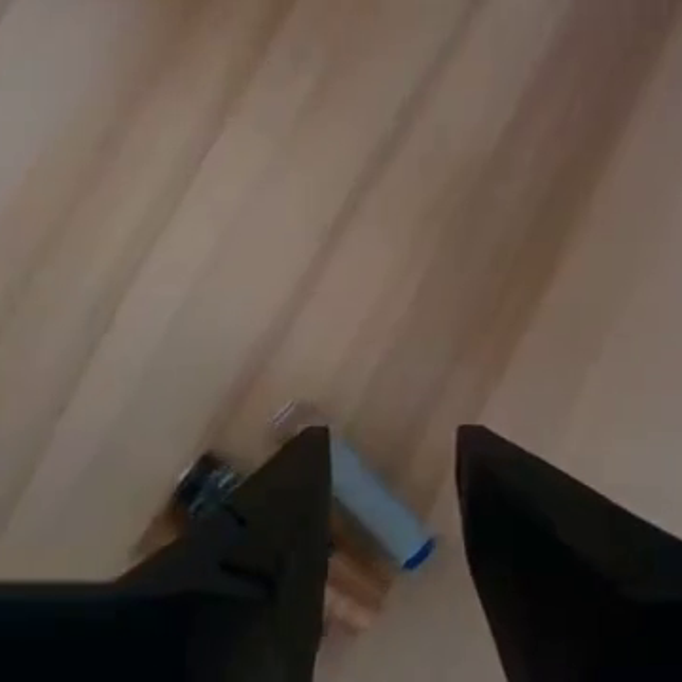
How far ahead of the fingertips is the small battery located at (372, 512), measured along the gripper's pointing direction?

14 millimeters from the fingertips.

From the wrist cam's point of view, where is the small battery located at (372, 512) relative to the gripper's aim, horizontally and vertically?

Roughly 2 millimeters left and 22 millimeters down.

